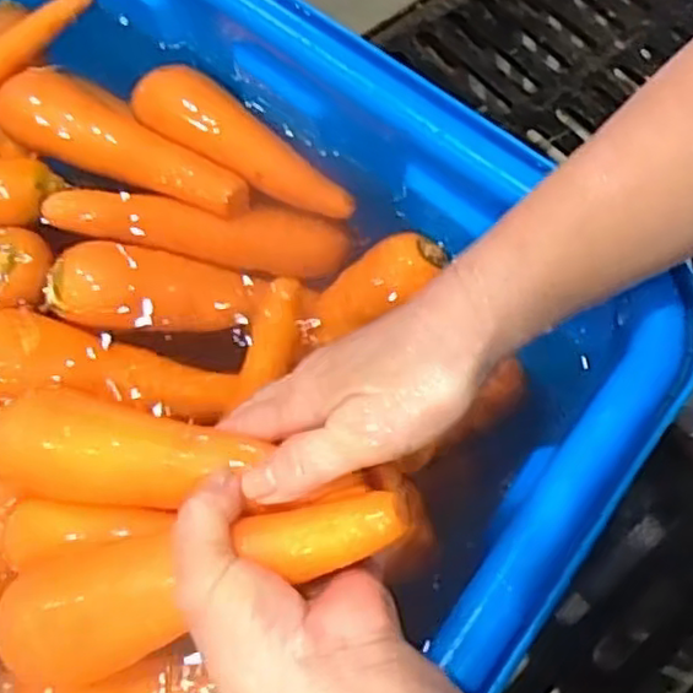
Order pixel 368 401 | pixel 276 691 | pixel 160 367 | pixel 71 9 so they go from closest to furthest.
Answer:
pixel 276 691, pixel 368 401, pixel 160 367, pixel 71 9

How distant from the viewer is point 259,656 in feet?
0.877

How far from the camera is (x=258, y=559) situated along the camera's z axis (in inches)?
11.85

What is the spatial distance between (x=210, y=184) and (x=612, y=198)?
25.6 cm

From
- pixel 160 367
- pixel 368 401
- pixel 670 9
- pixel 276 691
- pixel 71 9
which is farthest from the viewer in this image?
pixel 670 9

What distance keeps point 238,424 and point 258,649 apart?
110 mm

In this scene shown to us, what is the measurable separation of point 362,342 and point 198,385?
0.156 m

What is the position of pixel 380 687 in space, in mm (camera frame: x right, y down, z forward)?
(11, 108, 260)

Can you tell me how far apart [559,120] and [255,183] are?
556 millimetres

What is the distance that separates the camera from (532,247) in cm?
28.4

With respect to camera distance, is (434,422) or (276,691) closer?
(276,691)

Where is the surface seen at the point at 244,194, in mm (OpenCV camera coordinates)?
(-59, -88, 465)

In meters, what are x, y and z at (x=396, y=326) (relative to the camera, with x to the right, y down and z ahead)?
(0.019, -0.008, 0.311)

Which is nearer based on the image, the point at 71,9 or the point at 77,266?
the point at 77,266

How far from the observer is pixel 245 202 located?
469 mm

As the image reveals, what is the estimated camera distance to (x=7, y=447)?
37.6 centimetres

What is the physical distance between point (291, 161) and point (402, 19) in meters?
0.579

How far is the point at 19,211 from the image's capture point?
0.467m

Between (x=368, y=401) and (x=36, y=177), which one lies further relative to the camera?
(x=36, y=177)

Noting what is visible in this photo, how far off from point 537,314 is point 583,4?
0.855 m

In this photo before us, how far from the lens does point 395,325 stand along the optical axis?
312 millimetres

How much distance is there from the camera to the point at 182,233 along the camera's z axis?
46.9 cm

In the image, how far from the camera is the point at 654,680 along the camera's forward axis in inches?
27.24
